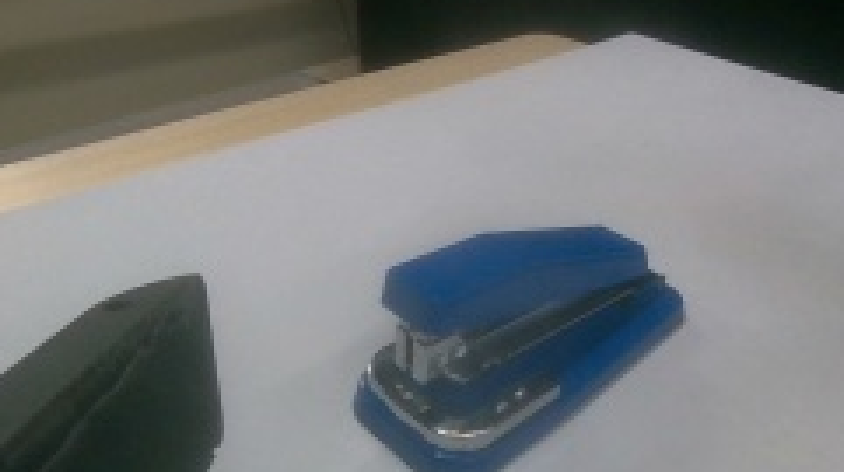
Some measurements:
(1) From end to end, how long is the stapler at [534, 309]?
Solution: 11.1 cm
